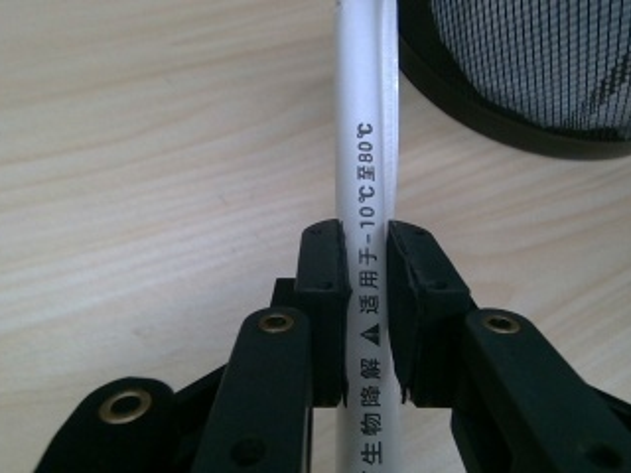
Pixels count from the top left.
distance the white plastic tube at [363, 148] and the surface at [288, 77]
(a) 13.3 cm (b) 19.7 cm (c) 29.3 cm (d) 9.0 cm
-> (a)
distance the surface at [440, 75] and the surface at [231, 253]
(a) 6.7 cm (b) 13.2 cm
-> (b)
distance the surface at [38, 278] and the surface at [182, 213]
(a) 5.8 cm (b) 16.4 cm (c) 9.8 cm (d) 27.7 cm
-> (a)
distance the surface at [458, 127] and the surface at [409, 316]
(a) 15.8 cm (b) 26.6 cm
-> (a)
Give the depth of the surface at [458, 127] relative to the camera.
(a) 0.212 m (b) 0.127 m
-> (a)
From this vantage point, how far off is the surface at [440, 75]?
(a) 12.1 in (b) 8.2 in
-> (b)
